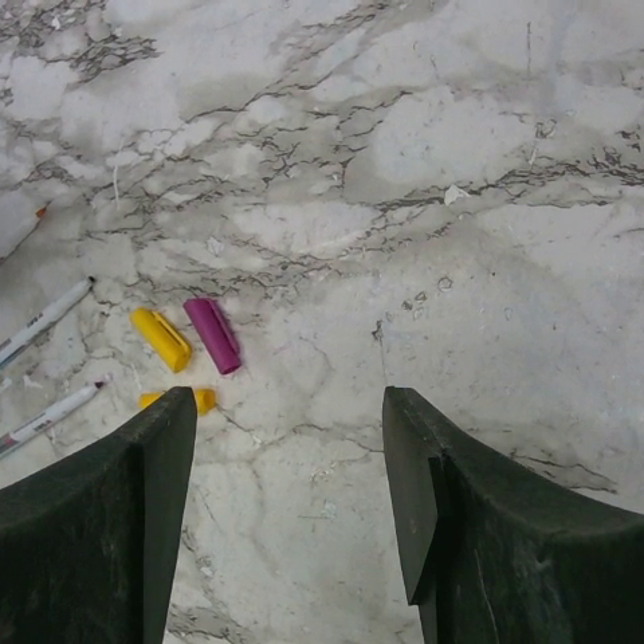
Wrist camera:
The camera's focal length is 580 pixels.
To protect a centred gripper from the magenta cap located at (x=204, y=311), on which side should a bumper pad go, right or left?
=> Left.
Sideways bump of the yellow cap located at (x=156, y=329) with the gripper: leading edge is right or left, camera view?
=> Left.
